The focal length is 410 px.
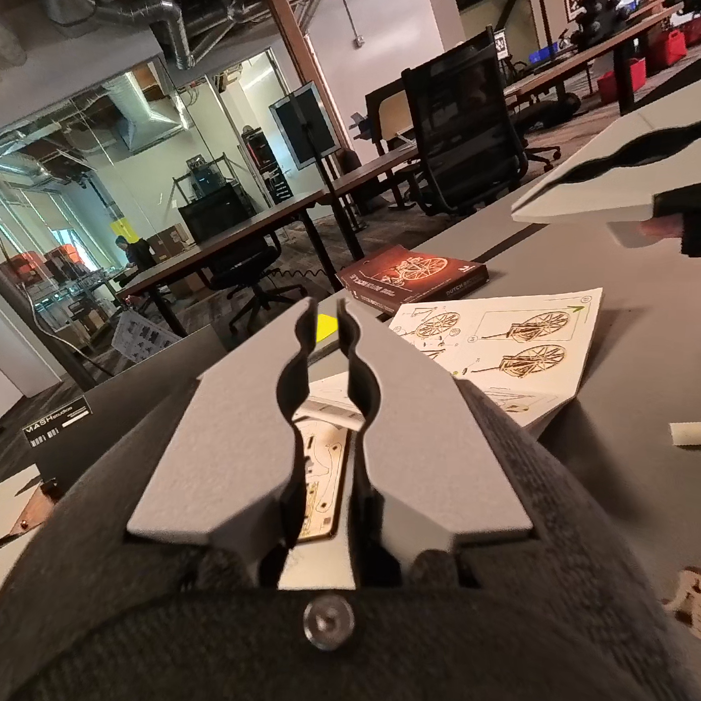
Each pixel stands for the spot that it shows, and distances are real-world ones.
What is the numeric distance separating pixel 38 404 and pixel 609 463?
510.4 centimetres

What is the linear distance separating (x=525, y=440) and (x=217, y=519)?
0.060 m

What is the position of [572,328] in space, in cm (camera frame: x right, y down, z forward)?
(14.0, -1.4, 26.7)

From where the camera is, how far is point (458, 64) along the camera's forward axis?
179.2cm

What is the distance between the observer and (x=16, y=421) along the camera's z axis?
3786mm

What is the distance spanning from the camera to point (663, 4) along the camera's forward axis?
4388mm

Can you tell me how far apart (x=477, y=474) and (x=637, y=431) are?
16.6 centimetres

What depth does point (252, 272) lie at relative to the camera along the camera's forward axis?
110.18 inches

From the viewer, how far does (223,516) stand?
2.58 inches

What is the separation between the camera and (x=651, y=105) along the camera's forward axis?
206 millimetres

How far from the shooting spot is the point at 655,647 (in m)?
0.054

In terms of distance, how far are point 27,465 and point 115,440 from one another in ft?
9.691

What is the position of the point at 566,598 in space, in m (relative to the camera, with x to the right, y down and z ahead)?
(0.030, 0.034, 0.058)

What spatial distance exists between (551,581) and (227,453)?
0.056 meters

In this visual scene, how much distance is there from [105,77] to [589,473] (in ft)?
17.742

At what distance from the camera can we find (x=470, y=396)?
0.093m

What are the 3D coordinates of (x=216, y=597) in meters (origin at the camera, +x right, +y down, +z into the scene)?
(-0.018, 0.032, 0.052)

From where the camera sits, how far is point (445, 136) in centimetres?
195.2
